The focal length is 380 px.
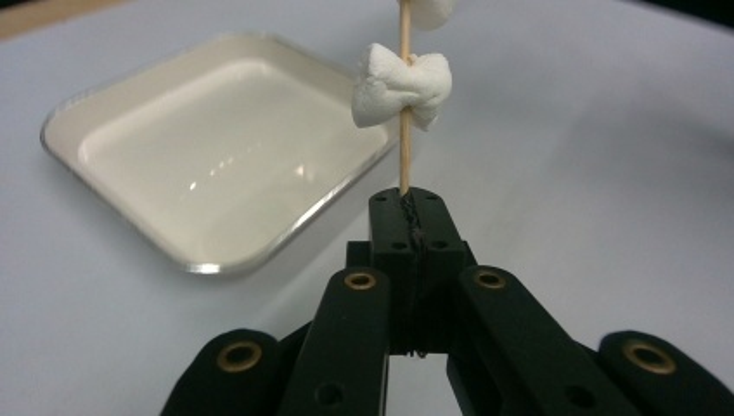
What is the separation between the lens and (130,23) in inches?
11.41

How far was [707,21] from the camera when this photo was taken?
37.8 cm

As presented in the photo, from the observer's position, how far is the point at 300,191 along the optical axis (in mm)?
196

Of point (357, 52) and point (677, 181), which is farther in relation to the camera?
point (357, 52)

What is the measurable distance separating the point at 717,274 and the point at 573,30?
252 millimetres

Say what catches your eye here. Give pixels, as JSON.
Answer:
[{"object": "thin wooden skewer", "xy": [402, 163]}]

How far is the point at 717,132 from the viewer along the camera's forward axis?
0.854ft

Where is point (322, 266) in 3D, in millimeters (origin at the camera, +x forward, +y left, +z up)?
(171, 19, -27)

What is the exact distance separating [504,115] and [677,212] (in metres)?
0.11

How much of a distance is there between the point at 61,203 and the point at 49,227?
0.01m

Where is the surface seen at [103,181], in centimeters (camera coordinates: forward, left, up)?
(19.0, 13.4, 1.3)

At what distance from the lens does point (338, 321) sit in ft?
0.20

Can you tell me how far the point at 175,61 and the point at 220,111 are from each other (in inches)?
1.73

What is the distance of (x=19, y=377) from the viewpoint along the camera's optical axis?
134mm

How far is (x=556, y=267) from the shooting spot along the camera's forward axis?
181 millimetres

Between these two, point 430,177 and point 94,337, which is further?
point 430,177

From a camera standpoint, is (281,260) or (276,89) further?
(276,89)

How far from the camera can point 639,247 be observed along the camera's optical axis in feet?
0.63
